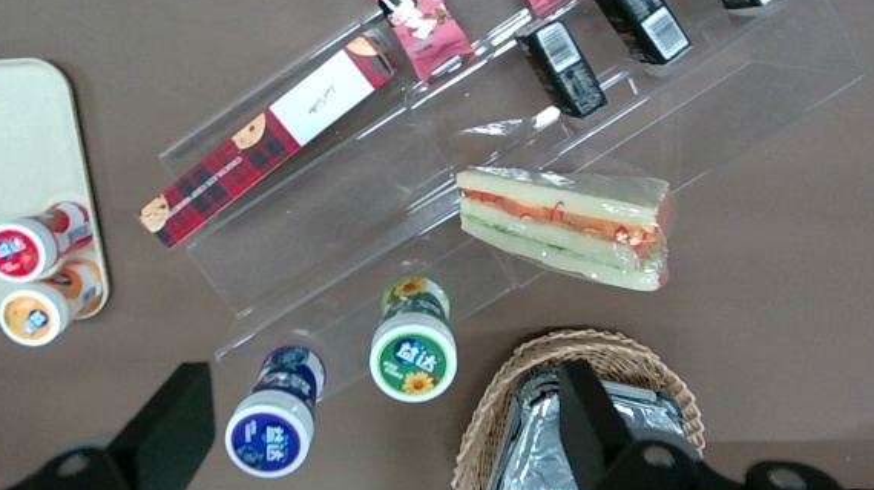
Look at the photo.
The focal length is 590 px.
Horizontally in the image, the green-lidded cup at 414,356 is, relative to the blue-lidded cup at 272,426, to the right.
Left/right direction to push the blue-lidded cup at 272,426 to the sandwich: right.
